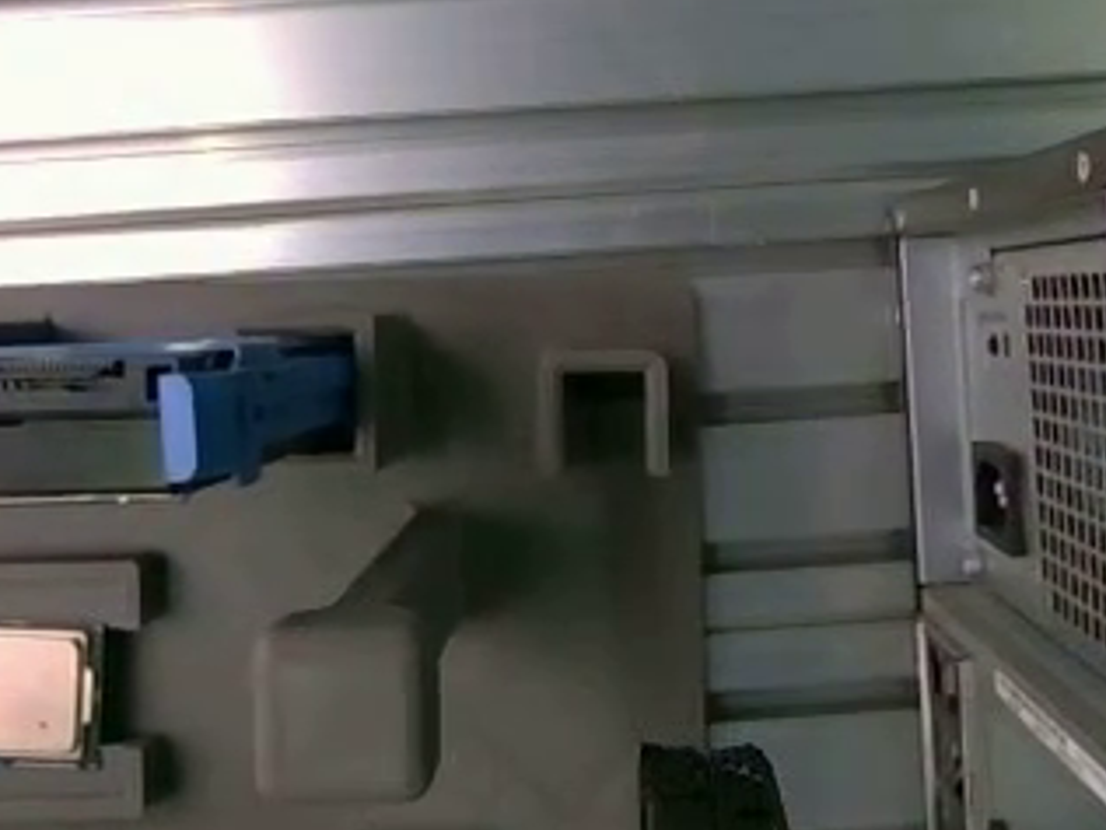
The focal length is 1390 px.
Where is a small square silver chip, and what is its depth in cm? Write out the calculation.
Location: (22, 681)
Edge pixels: (26, 628), (26, 761)
Apparent span = 761 − 628 = 133 px
Real span ≈ 3.3 cm
Distance from the camera = focal length × real span / apparent span = 1390 × 3.3 / 133 = 34.5 cm
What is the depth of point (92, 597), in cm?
35.1
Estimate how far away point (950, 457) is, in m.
0.359
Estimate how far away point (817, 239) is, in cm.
37.4
